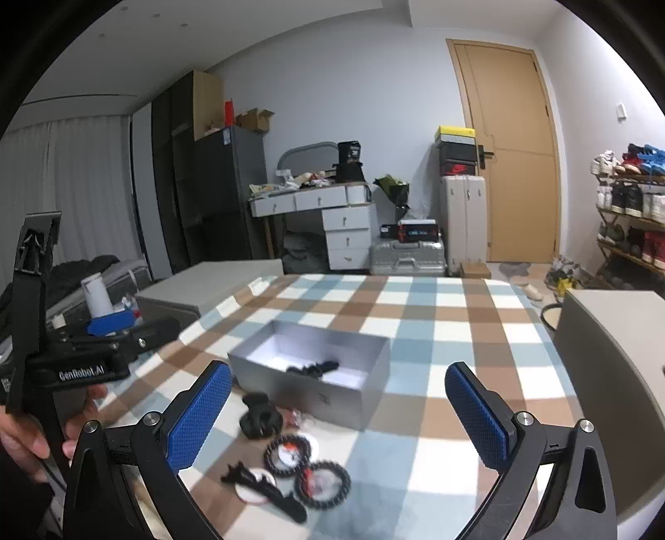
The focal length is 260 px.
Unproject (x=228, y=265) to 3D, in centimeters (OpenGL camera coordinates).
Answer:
(-38.5, 8.1, -83.2)

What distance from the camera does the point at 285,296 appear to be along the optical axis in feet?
2.065

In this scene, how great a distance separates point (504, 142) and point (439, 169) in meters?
0.696

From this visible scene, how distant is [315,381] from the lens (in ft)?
0.796

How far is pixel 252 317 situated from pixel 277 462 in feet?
1.216

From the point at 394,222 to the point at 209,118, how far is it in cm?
215.0

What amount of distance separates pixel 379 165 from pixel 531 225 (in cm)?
145.8

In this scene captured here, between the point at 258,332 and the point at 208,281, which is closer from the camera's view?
the point at 258,332

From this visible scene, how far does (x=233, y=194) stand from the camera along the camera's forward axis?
74.61 inches

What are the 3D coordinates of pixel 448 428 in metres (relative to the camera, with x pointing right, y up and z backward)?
(0.115, -0.147, -0.224)

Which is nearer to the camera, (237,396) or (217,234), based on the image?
(237,396)

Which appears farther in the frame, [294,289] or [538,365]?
[294,289]

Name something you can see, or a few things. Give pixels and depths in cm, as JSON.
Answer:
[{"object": "silver box", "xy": [353, 404], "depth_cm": 23.2}, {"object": "white disc", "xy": [247, 494], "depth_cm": 16.8}, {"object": "black clip", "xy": [257, 417], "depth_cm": 23.7}]

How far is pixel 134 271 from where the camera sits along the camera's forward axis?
1370 millimetres

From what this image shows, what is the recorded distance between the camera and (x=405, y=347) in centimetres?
37.6

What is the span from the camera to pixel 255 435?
23.3 centimetres

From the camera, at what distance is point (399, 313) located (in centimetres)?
48.1

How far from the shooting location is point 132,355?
0.385 feet
